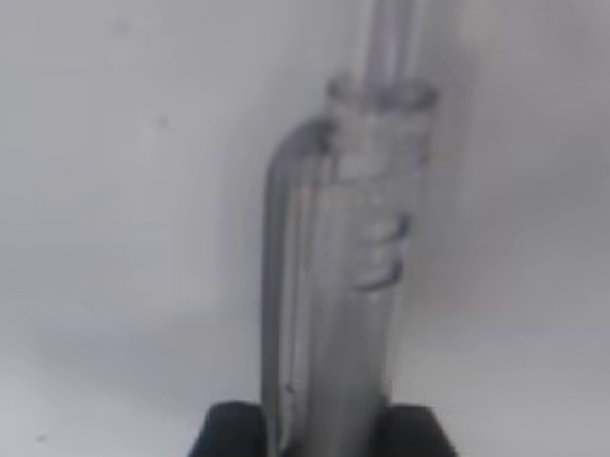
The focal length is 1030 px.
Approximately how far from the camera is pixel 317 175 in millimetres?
111

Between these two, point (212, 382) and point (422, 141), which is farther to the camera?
point (212, 382)

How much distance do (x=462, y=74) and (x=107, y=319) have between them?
0.054m

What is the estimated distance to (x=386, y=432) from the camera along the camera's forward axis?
0.110m

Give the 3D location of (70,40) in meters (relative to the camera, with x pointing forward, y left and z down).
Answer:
(0.111, 0.025, -0.020)

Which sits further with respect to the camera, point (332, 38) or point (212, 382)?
point (212, 382)

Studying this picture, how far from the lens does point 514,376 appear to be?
0.417 feet

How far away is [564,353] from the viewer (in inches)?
4.90

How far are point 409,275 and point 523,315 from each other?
1.4cm

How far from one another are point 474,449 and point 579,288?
0.027m

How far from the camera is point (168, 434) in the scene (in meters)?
0.137

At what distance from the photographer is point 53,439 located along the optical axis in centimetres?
14.0

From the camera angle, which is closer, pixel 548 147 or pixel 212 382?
pixel 548 147

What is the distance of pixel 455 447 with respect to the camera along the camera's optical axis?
0.133 metres

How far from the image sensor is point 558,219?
0.381 ft

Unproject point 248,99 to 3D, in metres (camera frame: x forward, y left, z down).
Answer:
(0.112, 0.006, -0.014)

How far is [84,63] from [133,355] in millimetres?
39

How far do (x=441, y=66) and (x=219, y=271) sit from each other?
3.7 cm

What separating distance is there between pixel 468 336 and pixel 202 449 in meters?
0.037

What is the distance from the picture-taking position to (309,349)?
11.5 cm

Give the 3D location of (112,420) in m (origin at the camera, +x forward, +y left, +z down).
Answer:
(0.137, 0.026, 0.025)
